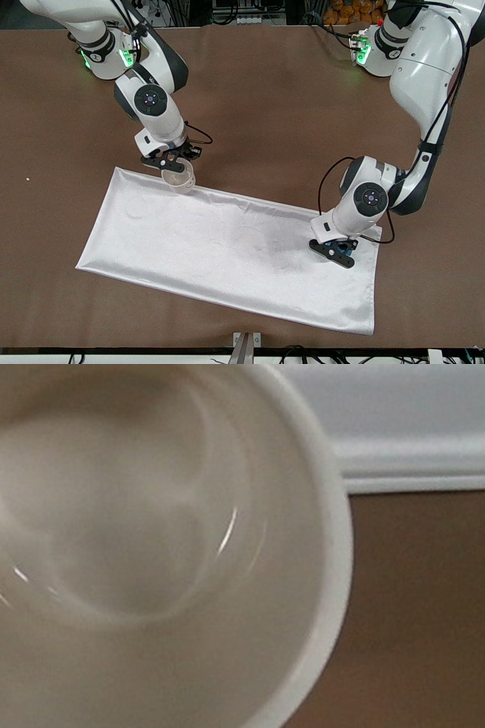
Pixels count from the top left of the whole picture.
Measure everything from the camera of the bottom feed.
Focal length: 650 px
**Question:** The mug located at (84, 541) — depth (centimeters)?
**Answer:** 18.1 cm

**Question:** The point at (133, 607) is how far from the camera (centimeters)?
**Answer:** 18.6 cm

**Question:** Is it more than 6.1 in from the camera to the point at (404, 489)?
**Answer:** Yes

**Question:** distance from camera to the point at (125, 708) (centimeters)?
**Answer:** 14.4 cm

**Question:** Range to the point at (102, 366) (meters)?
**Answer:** 0.168 m

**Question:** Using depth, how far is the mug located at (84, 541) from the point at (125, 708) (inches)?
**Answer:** 2.2 in

